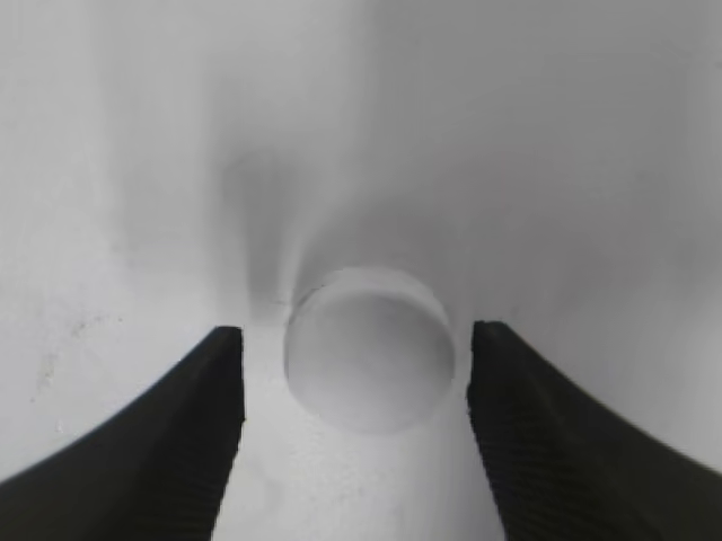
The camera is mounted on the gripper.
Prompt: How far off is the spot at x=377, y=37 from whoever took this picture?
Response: Depth: 117 mm.

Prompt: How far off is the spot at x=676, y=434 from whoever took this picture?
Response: Depth: 141 mm.

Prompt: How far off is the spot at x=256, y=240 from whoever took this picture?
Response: Depth: 135 mm.

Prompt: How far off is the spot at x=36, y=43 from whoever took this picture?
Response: Depth: 124 mm.

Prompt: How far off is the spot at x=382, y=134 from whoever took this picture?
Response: Depth: 124 mm.

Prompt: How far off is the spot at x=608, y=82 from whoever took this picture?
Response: Depth: 116 mm.

